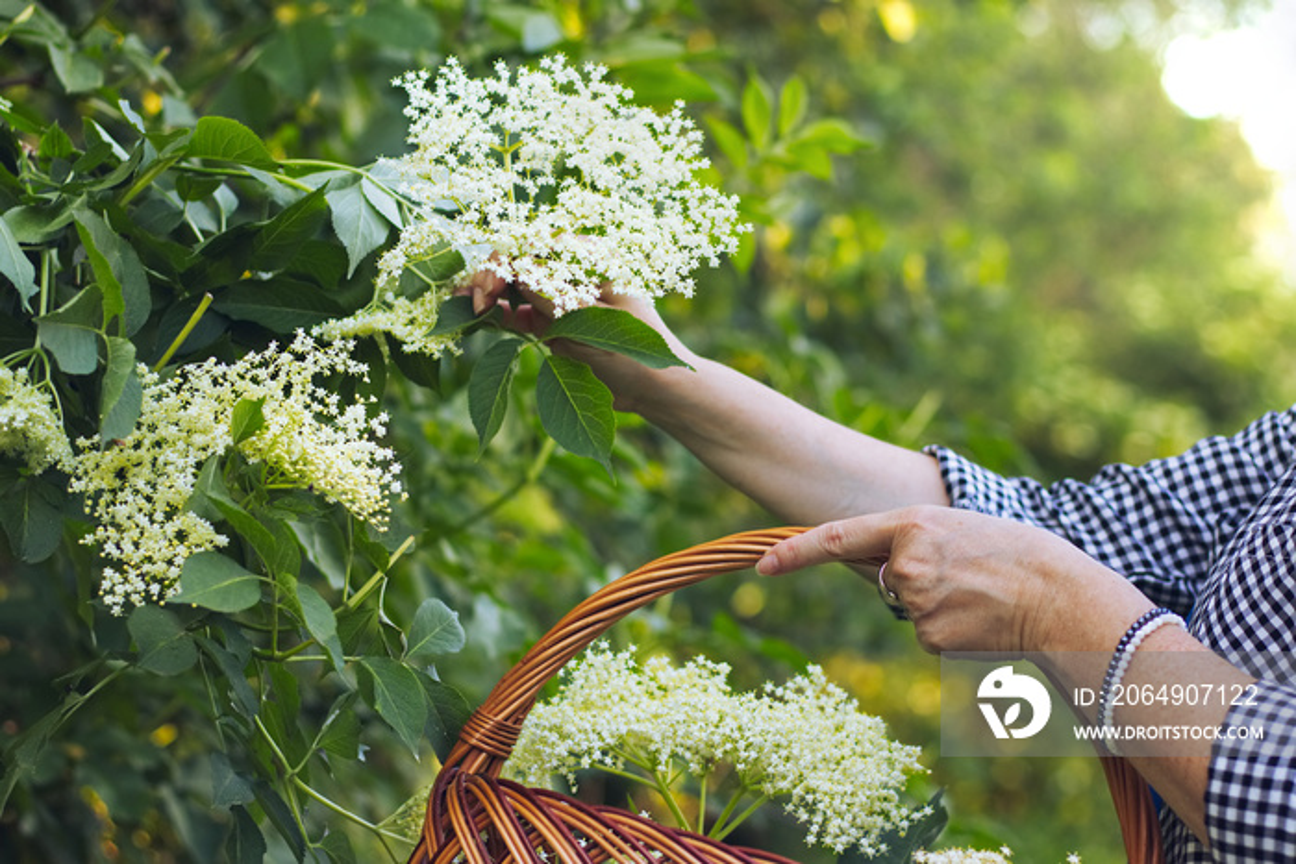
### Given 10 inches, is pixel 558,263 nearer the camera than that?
No.

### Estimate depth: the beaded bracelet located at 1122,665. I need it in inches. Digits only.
23.4

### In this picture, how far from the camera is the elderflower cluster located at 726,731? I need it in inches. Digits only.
24.9

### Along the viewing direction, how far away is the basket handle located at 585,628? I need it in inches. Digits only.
24.8

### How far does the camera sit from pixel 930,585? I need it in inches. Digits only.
24.9

